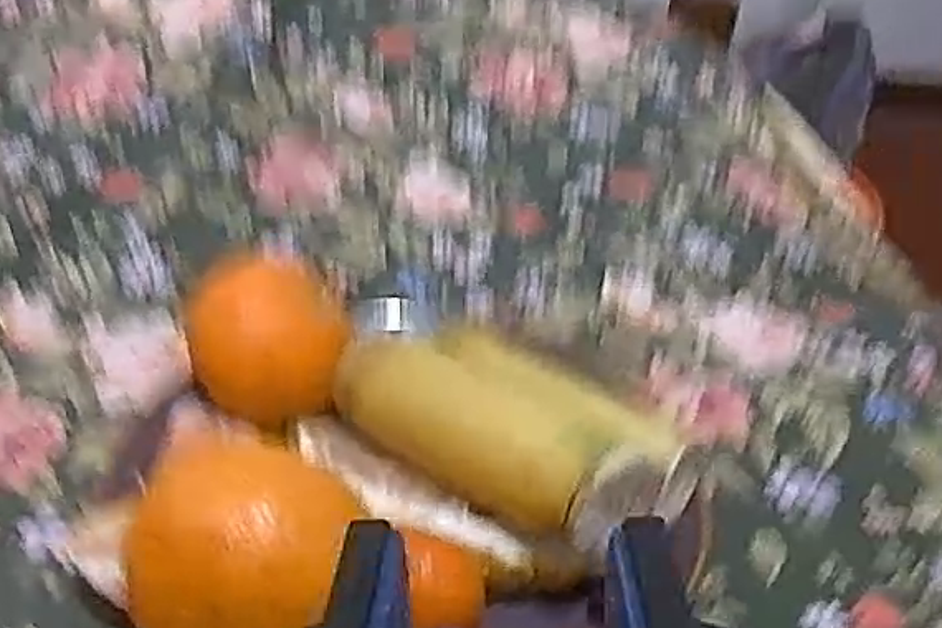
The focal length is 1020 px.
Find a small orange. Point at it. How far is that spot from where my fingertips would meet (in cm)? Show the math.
Where the fingertips would meet: pixel (517, 560), depth ≈ 13.1 cm
Small orange: pixel (263, 321), depth ≈ 33.0 cm
Forward = object depth − fingertip depth = 33.0 − 13.1 = 19.9 cm
Right of the fingertips ≈ -8.4 cm
Down from the fingertips ≈ -2.6 cm
Distance = √(forward² + right² + down²) = √(19.9² + (-8.4)² + (-2.6)²) = 21.8 cm
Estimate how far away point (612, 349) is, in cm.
42.2
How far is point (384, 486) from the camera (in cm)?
30.7
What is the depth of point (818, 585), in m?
0.327
